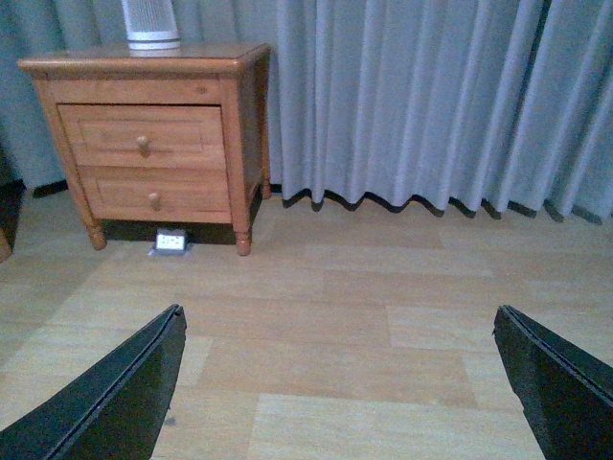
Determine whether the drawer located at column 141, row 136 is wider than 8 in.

no

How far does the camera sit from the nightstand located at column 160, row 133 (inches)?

33.8 in from the camera.

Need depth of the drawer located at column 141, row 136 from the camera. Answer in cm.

86.4 cm or so.

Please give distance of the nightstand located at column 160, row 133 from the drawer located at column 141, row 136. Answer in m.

About 0.047 m apart.

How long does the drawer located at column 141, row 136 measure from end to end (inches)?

I make the drawer located at column 141, row 136 about 14.5 in.

